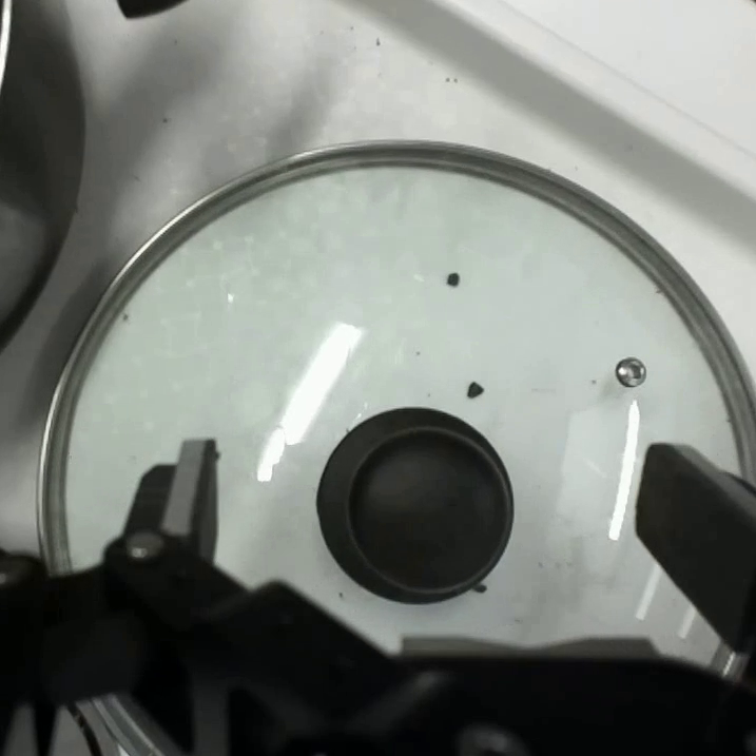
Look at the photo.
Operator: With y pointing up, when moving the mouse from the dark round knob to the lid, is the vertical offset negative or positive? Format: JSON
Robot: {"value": "positive"}
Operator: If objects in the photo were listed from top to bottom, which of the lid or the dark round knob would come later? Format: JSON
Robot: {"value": "the dark round knob"}
